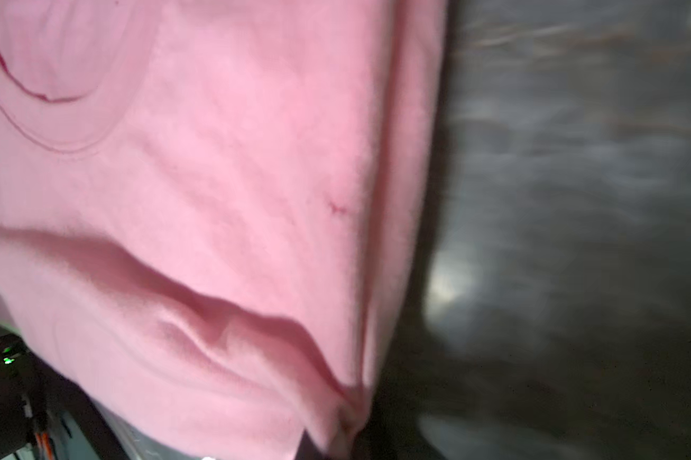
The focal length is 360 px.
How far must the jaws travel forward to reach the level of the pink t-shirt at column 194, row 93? Close to 0.03 m.
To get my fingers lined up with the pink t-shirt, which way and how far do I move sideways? Estimate: 0.04 m left.
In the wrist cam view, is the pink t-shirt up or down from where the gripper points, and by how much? Approximately 0.07 m up.
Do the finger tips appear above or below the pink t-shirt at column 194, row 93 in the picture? The finger tips appear below the pink t-shirt at column 194, row 93 in the picture.
